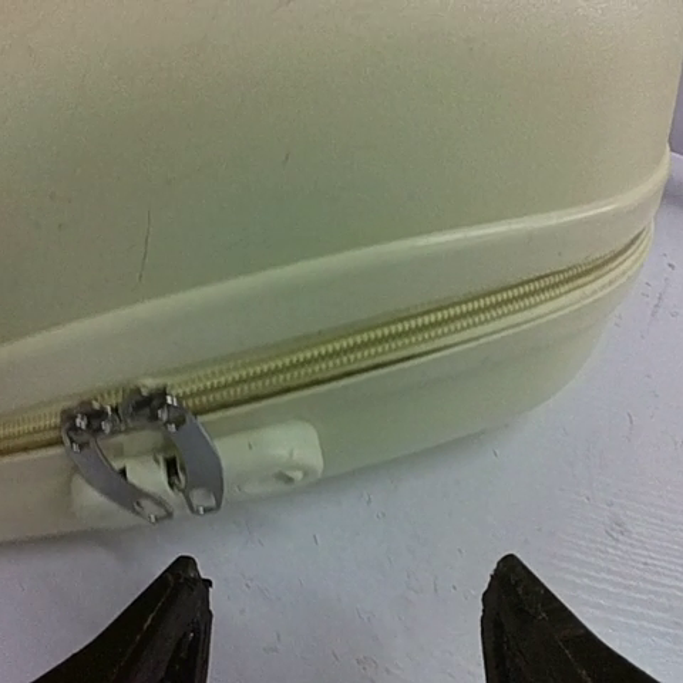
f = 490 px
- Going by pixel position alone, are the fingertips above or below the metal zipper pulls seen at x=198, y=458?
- below
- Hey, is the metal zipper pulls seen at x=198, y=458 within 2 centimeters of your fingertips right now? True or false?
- false
